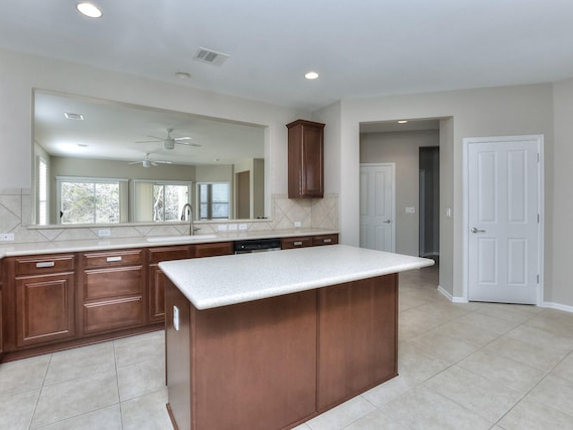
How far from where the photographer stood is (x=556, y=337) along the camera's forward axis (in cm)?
281

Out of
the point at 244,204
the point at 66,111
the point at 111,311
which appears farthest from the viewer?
the point at 244,204

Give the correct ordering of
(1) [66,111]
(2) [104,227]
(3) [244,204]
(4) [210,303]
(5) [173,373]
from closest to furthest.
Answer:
(4) [210,303] < (5) [173,373] < (2) [104,227] < (1) [66,111] < (3) [244,204]

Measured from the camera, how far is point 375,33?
101 inches

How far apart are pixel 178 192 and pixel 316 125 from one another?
6186 millimetres

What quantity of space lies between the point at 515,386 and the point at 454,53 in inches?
112

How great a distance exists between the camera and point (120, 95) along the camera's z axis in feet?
10.4

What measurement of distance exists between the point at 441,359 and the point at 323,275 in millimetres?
1584

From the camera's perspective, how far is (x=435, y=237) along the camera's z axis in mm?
7082

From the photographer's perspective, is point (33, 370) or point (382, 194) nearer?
point (33, 370)

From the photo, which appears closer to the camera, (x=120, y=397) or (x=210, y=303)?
(x=210, y=303)

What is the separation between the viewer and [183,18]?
2.31m

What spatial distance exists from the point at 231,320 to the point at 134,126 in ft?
16.3

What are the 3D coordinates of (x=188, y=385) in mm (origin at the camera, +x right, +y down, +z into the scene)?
(-453, 788, 1368)

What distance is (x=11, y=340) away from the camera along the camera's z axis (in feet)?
7.47

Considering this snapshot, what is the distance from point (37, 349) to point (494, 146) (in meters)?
5.21

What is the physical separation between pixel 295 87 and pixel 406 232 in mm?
4037

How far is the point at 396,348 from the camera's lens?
6.99 feet

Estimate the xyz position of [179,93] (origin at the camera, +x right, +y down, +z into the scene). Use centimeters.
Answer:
(-128, -146, 354)

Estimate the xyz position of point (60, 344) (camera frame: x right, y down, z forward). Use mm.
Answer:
(-1933, 1112, 2505)

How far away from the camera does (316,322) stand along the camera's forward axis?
5.58 feet

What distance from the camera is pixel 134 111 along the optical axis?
4433mm

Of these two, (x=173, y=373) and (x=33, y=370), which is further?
(x=33, y=370)
